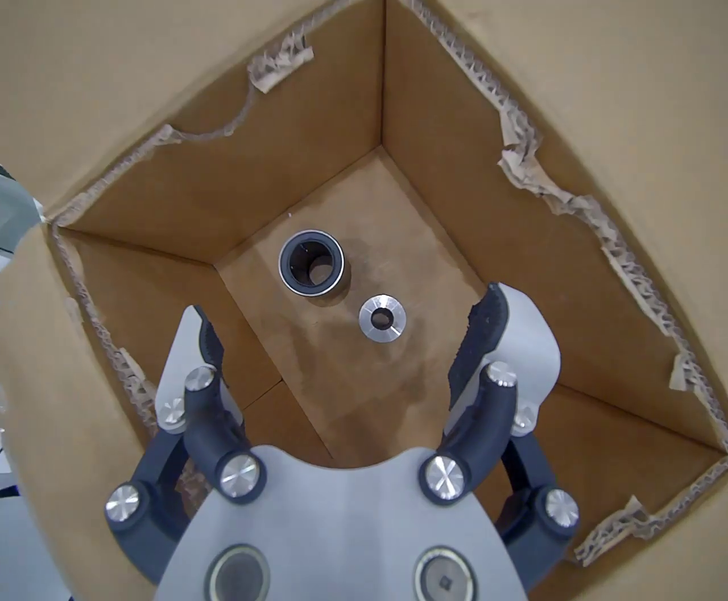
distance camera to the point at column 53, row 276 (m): 0.131
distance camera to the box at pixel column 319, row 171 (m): 0.252
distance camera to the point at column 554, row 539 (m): 0.055
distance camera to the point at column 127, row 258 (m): 0.178
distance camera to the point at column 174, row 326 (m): 0.181
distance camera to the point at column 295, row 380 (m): 0.269
